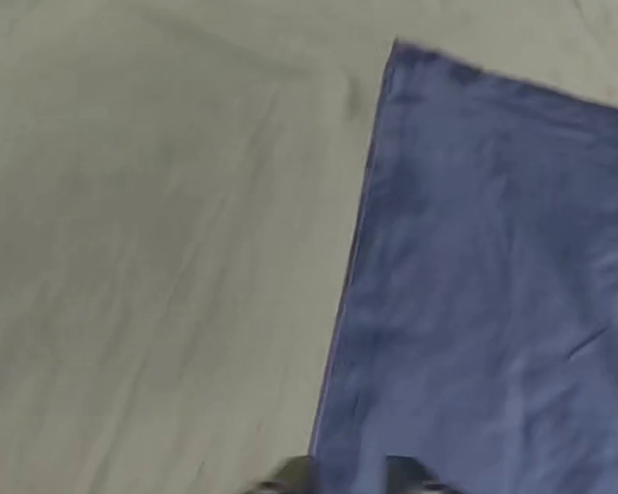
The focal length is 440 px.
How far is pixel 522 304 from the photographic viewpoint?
0.237 meters

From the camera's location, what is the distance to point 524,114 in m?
0.367

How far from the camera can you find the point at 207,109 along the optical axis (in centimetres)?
34.4

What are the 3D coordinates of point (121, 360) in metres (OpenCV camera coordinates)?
(-0.098, 0.057, 0.211)

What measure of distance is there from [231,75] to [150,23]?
17.7 cm

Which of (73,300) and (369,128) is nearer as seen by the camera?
(73,300)

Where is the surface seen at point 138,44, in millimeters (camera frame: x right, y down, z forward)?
(-185, -216, 422)

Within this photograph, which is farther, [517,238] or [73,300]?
[517,238]

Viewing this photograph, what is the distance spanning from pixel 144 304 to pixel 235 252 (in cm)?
6.0

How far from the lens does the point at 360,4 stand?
508mm

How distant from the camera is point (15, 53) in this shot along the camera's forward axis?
430 mm

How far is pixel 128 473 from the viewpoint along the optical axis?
0.578ft

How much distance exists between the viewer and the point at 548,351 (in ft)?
0.717

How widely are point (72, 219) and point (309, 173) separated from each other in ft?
0.535

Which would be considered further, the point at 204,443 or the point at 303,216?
the point at 303,216

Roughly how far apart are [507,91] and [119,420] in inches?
16.62

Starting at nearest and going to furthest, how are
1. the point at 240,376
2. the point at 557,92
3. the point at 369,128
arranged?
the point at 240,376, the point at 369,128, the point at 557,92

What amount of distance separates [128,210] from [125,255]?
0.037 m

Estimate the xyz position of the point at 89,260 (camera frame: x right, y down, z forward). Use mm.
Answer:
(-134, 7, 248)

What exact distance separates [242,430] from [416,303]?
0.376ft

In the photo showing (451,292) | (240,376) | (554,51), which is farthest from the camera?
(554,51)

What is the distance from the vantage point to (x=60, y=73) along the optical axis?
0.389 m

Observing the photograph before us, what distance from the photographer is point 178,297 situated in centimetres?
23.5
